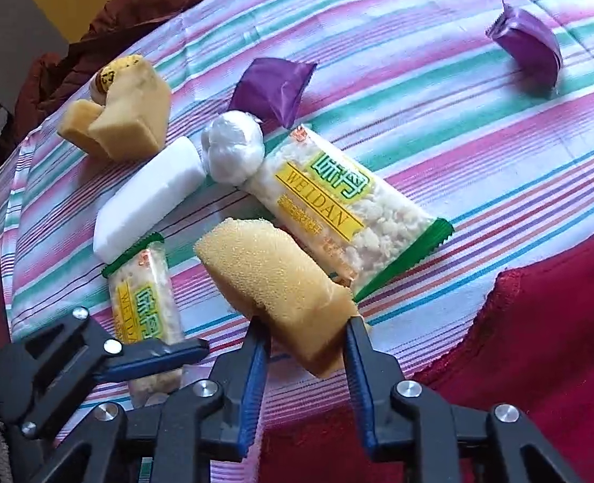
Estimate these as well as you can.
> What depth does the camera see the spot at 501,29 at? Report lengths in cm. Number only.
15.5
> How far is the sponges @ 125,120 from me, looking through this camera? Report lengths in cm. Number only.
22.1
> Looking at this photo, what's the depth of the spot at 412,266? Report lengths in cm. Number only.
15.5
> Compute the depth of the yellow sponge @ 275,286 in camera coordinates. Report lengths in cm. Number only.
10.1
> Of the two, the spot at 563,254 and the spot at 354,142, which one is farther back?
spot at 354,142
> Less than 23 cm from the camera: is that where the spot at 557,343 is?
yes
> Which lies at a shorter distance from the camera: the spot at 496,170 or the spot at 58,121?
spot at 496,170
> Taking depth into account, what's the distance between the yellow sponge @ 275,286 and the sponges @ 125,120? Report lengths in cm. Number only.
20.6
